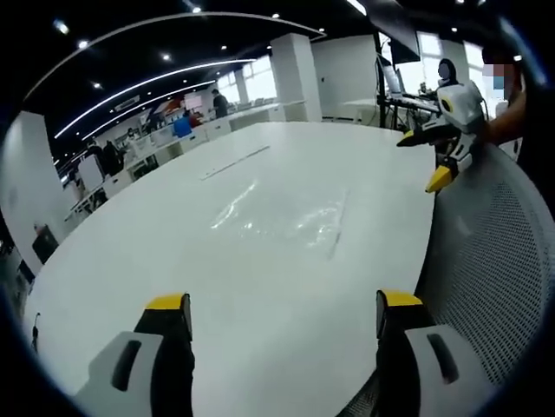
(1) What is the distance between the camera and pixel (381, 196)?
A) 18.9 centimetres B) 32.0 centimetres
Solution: B)
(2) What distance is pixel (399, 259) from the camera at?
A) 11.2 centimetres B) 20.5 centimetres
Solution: B)
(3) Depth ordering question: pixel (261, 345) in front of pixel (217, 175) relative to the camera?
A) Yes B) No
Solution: A)
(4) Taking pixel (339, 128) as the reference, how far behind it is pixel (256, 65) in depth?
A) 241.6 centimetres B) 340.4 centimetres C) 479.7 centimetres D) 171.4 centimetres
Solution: B)
